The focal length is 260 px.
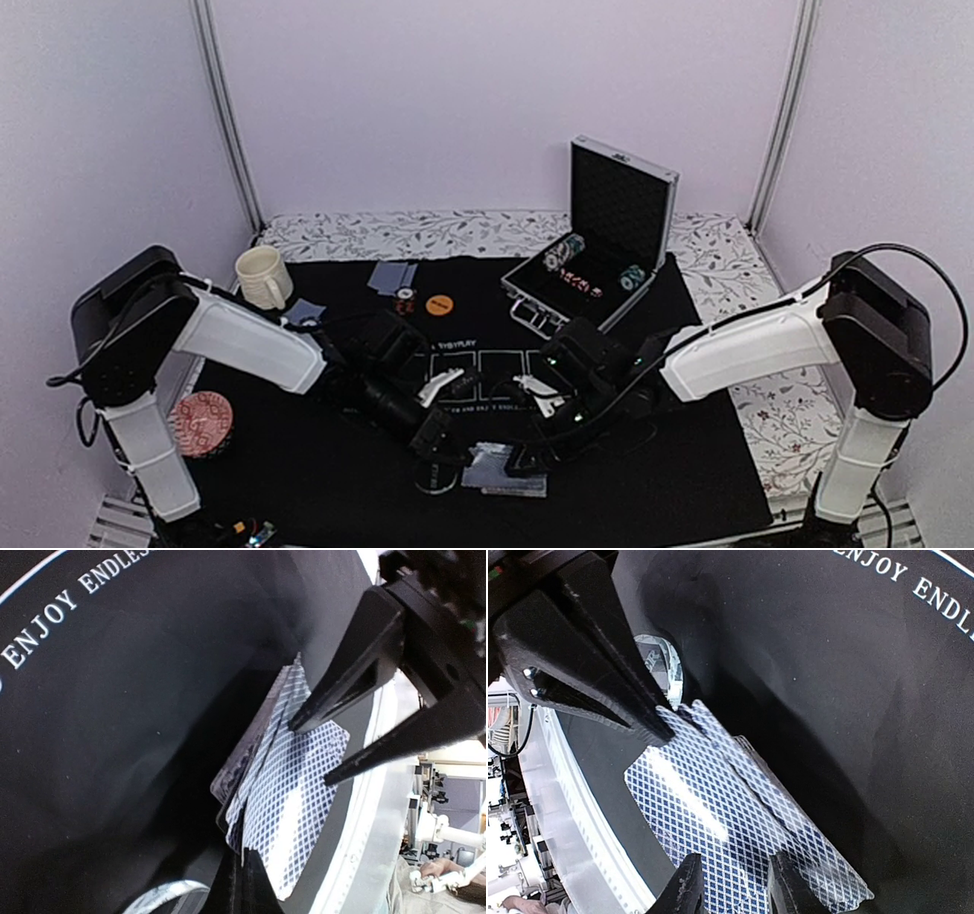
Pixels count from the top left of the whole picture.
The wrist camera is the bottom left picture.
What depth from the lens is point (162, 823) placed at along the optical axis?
0.292ft

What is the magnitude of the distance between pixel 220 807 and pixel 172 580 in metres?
0.098

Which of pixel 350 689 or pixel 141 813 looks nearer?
pixel 141 813

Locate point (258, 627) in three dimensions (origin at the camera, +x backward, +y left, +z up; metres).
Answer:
(-0.128, -0.010, 0.053)

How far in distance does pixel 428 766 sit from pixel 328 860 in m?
3.478

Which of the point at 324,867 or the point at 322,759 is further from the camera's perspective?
the point at 324,867

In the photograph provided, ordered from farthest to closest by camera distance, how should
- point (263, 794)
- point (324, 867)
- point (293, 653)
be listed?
point (324, 867) → point (293, 653) → point (263, 794)

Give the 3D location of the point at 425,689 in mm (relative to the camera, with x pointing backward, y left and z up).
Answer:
(-113, -99, 21)

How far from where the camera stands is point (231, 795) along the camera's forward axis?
0.095 m

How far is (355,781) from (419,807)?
789mm

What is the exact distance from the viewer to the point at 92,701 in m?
0.071

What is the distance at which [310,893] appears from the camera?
0.173 m

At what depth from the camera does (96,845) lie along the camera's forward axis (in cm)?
7.1

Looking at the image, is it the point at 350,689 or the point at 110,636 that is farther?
the point at 350,689

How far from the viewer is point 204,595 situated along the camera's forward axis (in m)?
0.102

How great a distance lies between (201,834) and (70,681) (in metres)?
0.077

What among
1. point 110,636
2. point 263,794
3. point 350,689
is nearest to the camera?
point 110,636

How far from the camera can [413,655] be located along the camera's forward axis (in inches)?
4.51

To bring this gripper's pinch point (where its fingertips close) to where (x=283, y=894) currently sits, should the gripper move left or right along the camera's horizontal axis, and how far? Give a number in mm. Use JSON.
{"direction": "right", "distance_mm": 20}

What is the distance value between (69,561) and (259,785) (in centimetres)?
11.3

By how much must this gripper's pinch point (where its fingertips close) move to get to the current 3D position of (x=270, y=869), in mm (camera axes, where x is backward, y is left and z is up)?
(-10, -13, -11)

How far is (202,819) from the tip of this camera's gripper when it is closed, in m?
0.023

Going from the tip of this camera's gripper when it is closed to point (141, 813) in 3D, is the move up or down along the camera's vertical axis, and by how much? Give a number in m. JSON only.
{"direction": "up", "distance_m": 0.022}

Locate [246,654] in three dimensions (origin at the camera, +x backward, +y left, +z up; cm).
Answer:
(-12.1, -0.3, 3.6)

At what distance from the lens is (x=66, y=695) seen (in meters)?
0.065

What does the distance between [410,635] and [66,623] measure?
5.28 inches

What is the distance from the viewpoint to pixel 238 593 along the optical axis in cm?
11.7
